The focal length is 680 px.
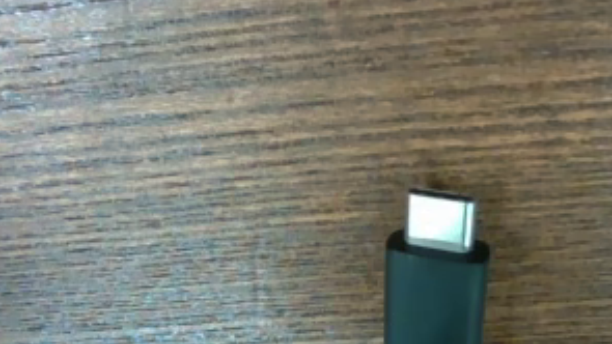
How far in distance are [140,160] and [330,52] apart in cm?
2.7

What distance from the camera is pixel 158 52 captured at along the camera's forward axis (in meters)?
0.081

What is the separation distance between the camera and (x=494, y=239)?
0.080 m

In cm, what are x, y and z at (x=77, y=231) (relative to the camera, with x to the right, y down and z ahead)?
(-2.8, 0.8, 9.2)

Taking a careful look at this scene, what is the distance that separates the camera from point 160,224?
0.089 metres

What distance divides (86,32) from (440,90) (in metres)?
0.041

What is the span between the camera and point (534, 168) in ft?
0.248

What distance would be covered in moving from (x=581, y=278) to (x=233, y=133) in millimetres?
46

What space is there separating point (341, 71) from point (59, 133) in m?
0.035

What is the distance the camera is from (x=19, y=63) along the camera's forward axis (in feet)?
0.279

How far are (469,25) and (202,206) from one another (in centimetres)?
3.9

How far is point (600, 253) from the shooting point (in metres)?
0.077

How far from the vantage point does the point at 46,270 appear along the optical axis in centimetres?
9.5

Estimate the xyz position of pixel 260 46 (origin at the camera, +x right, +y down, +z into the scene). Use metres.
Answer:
(-0.005, -0.014, 0.078)

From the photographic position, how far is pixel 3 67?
86 mm

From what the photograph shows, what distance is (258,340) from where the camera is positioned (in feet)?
0.302

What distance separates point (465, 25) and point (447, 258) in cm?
2.7

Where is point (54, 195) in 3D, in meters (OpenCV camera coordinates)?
(-0.031, 0.003, 0.090)
